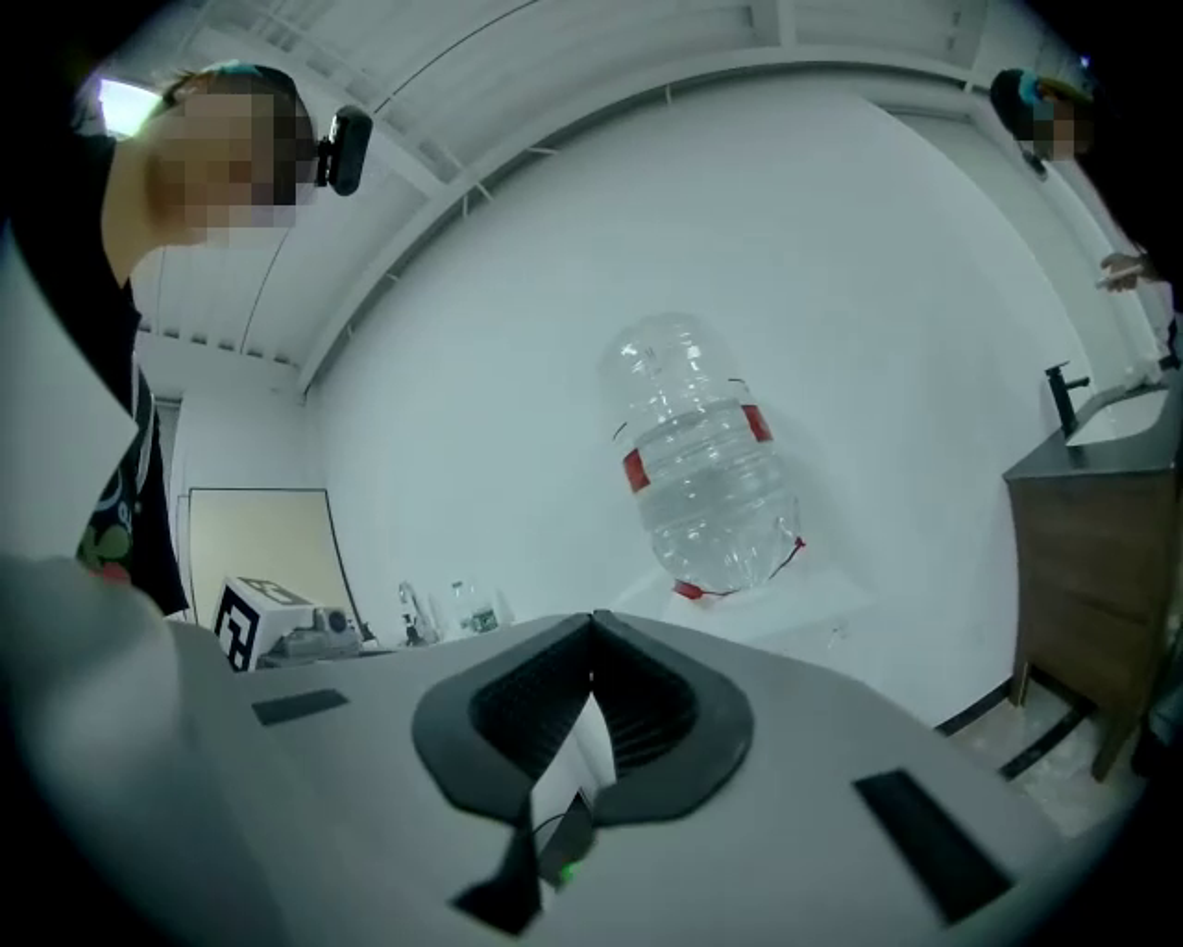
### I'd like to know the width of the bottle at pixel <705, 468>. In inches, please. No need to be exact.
Around 9 inches across.

